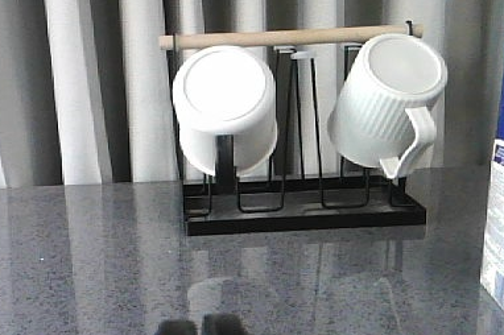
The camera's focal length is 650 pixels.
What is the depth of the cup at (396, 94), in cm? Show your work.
True size ~ 11.6 cm
Edge pixels: (366, 165), (420, 40)
Size in the image = sqrt((420 - 366)**2 + (165 - 40)**2) = 136 px
Distance from the camera = focal length * true size / size in the image = 650 * 11.6 / 136 = 55.4 cm
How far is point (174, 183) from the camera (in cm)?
76.2
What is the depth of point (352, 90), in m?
0.556
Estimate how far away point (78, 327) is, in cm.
43.2
